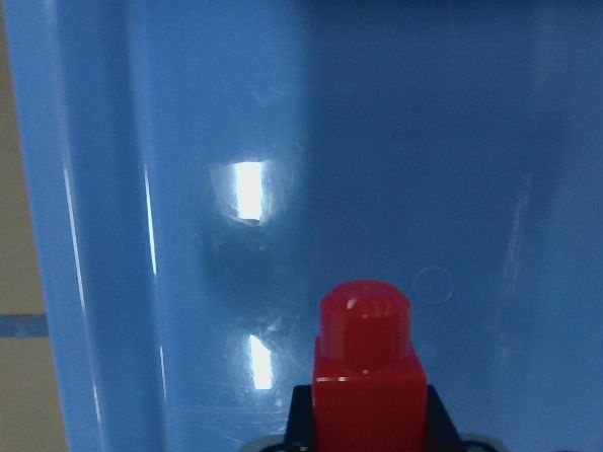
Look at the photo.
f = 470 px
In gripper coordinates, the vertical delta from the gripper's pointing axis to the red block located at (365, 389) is 2.3 centimetres up.
